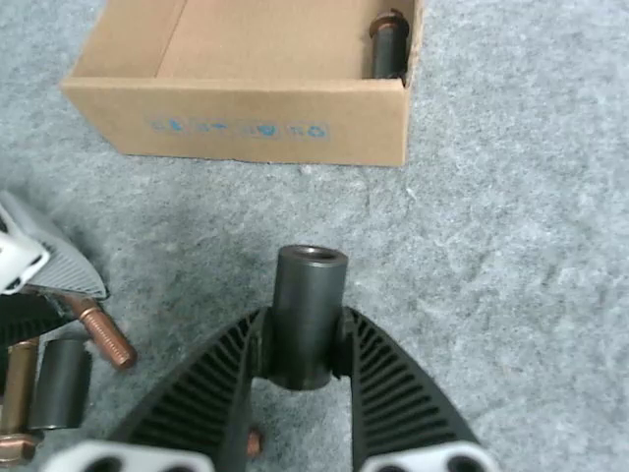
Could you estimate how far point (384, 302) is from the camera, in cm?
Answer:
It's roughly 18.0 centimetres from the lens.
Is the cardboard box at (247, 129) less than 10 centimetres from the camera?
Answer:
No.
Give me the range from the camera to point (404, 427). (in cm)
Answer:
It's roughly 8.4 centimetres from the lens.
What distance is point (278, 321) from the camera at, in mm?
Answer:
I'd say 120 millimetres.
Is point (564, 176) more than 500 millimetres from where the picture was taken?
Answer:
No.
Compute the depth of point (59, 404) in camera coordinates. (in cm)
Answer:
Around 17.2 centimetres.
